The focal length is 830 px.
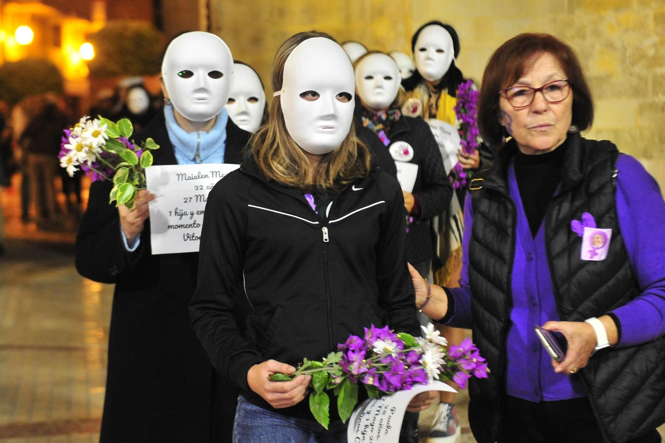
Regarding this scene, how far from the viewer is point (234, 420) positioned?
2.35 metres

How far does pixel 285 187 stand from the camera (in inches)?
83.9

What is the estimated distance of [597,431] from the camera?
2.14 meters

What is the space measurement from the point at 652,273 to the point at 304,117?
38.3 inches

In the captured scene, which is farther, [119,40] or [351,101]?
[119,40]

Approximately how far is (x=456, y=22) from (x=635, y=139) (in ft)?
5.68

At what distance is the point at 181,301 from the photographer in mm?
2869

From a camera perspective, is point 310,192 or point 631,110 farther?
point 631,110

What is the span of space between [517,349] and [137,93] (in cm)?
903

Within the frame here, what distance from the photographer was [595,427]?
2143 mm

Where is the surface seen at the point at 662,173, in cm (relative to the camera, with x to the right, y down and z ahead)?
(257, -37, 649)

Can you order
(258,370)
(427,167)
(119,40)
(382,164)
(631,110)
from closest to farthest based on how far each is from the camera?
(258,370)
(382,164)
(427,167)
(631,110)
(119,40)

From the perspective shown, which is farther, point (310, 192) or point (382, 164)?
point (382, 164)

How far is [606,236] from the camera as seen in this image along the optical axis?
2.11 m

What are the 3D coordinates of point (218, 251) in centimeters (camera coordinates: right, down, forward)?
(-29, 7, 210)

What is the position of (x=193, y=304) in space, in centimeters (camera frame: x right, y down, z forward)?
(-36, 21, 215)

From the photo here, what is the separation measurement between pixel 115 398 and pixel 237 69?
1.93 m

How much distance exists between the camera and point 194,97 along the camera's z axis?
9.90 feet

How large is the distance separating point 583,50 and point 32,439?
4.93 meters

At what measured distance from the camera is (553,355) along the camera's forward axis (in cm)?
197

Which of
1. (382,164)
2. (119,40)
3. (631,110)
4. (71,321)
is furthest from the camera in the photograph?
(119,40)

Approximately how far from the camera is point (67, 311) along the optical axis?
26.7 ft

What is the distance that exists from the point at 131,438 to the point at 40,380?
11.3 ft
